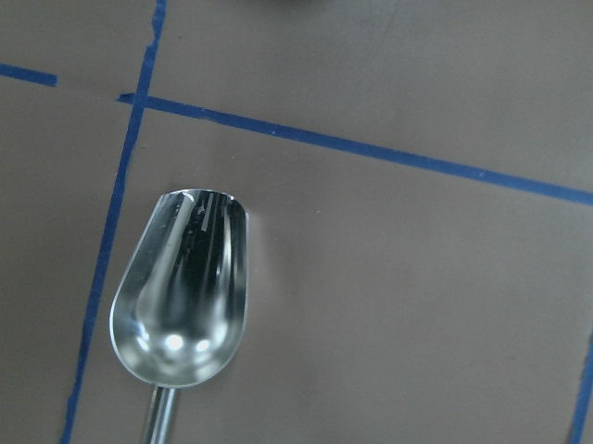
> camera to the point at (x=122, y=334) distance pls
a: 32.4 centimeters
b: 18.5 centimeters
a
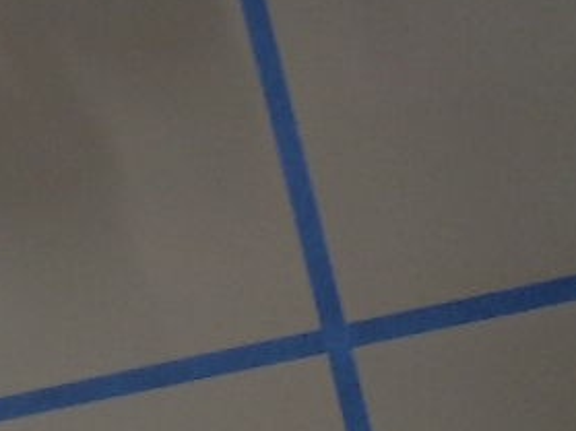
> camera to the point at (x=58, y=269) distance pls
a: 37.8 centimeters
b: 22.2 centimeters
a
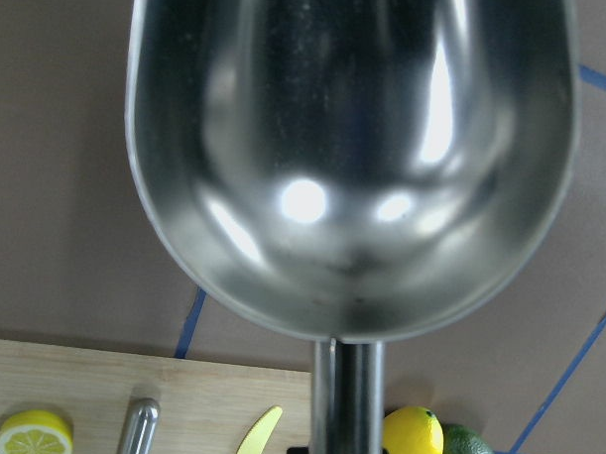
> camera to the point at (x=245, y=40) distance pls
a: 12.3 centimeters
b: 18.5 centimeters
a
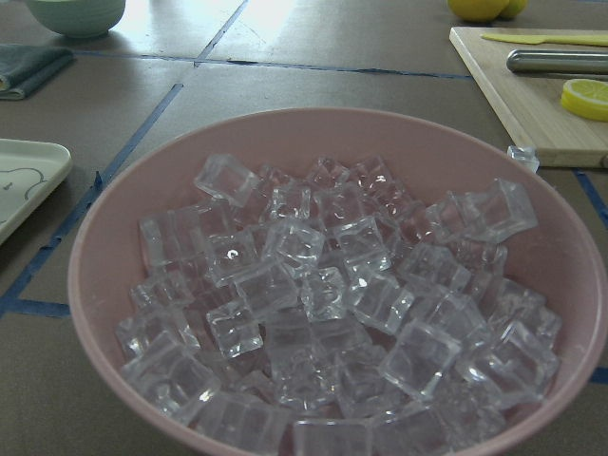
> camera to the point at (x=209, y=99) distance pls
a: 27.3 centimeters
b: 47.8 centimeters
b
